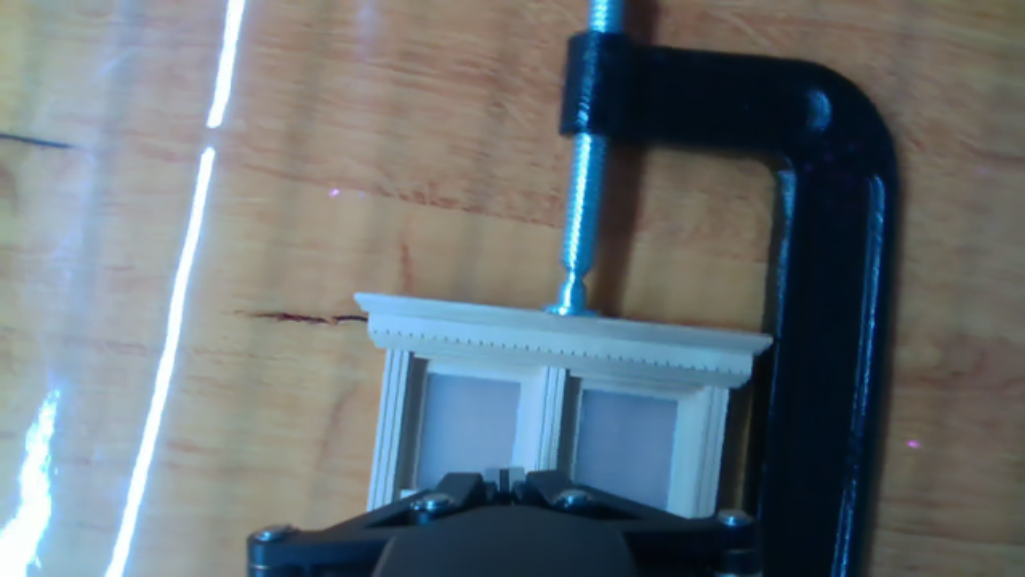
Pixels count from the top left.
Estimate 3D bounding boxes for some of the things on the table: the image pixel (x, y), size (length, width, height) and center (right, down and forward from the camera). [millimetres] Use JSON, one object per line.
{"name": "white miniature window frame", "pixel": [553, 359], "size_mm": [152, 80, 21], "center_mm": [17, 48, 291]}

